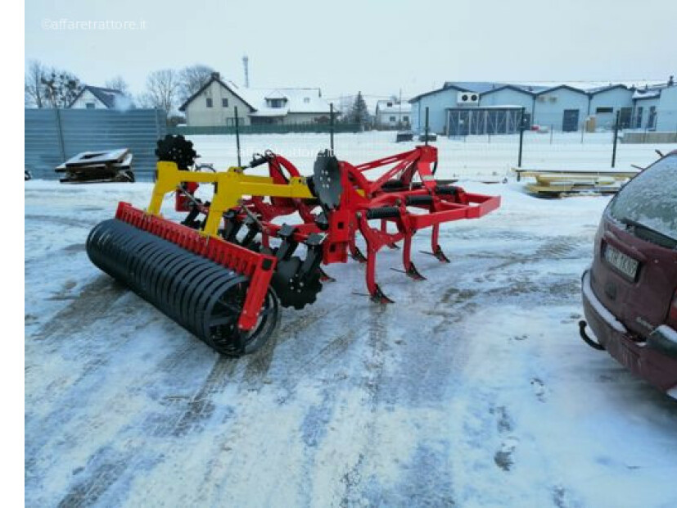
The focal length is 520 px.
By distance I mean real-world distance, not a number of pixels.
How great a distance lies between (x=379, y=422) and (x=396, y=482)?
0.54 m

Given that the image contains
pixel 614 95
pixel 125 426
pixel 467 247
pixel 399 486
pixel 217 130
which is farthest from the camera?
pixel 614 95

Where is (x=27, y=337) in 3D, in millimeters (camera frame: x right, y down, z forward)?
(-2653, 710, 4597)

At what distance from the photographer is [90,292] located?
5747 millimetres

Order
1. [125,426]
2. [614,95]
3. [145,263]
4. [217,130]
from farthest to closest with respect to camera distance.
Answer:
1. [614,95]
2. [217,130]
3. [145,263]
4. [125,426]

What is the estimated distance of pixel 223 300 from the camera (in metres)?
4.09

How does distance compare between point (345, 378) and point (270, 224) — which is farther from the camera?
point (270, 224)

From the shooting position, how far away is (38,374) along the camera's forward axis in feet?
12.9

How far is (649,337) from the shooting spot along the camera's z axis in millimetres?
2816

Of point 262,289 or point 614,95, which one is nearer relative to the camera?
point 262,289

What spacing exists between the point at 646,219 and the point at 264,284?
2.57 metres

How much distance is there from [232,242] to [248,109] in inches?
1895

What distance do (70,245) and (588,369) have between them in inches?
278

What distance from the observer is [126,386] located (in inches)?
148

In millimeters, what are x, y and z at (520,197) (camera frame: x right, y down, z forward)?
(4098, -1283, 11619)

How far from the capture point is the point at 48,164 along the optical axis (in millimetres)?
17038

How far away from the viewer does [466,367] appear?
12.9ft

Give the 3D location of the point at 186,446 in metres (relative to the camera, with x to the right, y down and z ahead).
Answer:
(-0.88, 1.11, 3.06)

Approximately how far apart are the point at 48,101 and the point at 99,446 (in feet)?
107

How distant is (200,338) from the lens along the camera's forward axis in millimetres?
4008

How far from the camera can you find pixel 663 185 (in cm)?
320

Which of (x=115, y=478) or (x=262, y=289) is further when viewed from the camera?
(x=262, y=289)

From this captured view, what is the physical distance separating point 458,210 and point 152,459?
3.93 m
